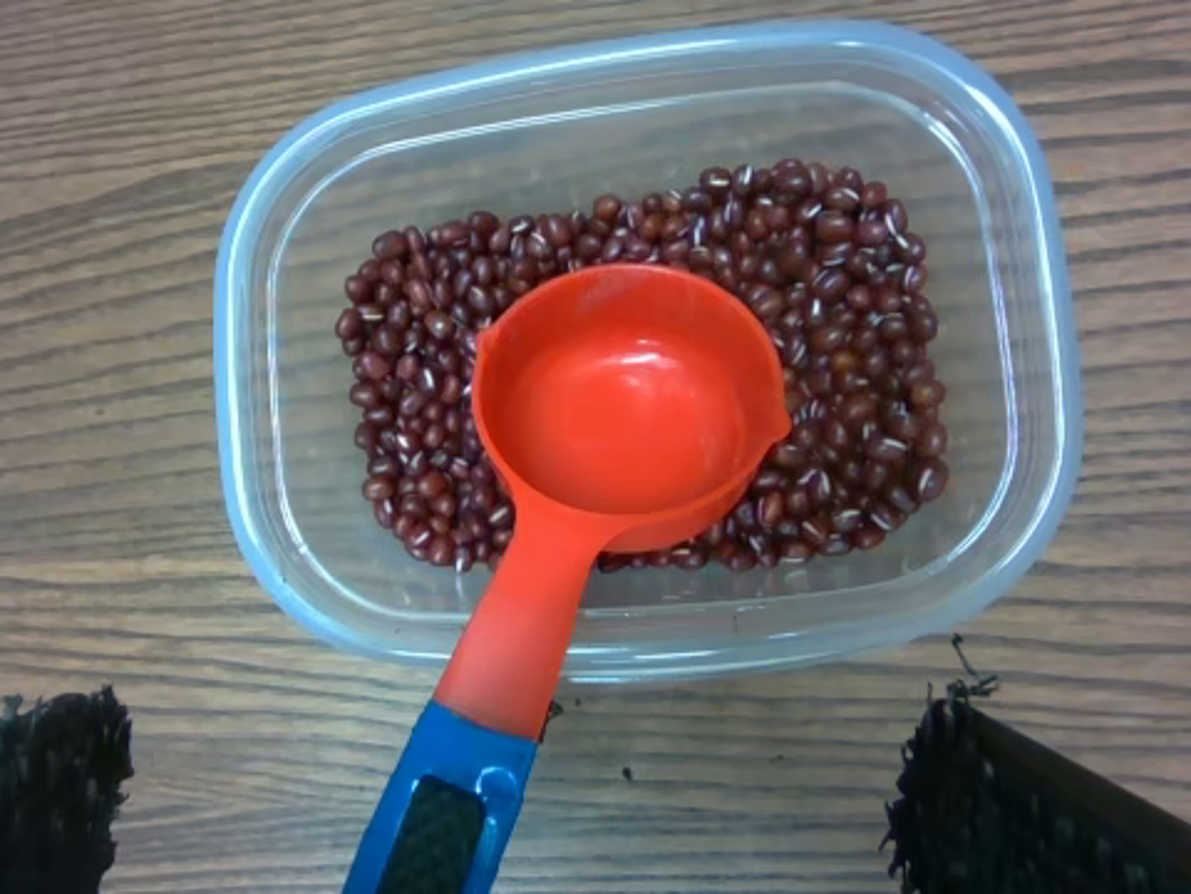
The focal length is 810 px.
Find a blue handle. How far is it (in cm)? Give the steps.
Pixel: (462, 771)
Edge pixels: (382, 794), (507, 844)
Size in the image = √((507 - 382)² + (844 - 794)²) = 135 px
Physical size ≈ 2.2 cm
Distance from the camera = focal length · physical size / size in the image = 810 · 2.2 / 135 = 13.2 cm
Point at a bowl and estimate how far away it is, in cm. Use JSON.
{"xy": [522, 135], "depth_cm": 16.6}
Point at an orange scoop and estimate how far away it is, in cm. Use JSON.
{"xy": [626, 401], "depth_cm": 18.3}
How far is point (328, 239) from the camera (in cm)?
17.8
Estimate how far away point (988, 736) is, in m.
0.081
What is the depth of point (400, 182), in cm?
17.6
